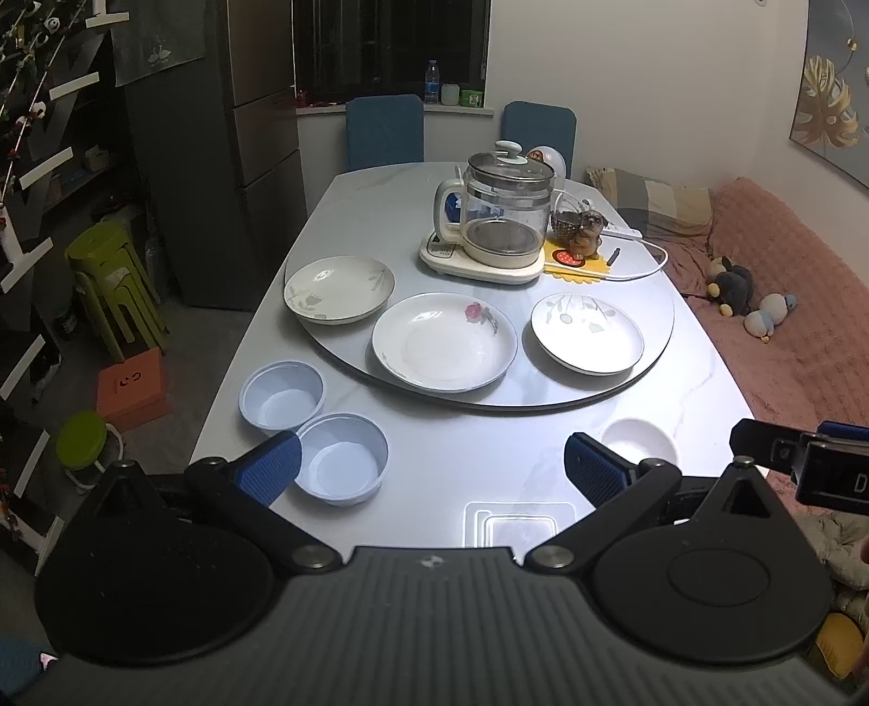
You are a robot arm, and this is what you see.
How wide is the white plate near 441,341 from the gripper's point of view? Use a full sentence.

The breadth of the white plate near 441,341 is about 8.0 in.

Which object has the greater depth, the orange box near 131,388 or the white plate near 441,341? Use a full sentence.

Between the orange box near 131,388 and the white plate near 441,341, the more distant from the lens is the orange box.

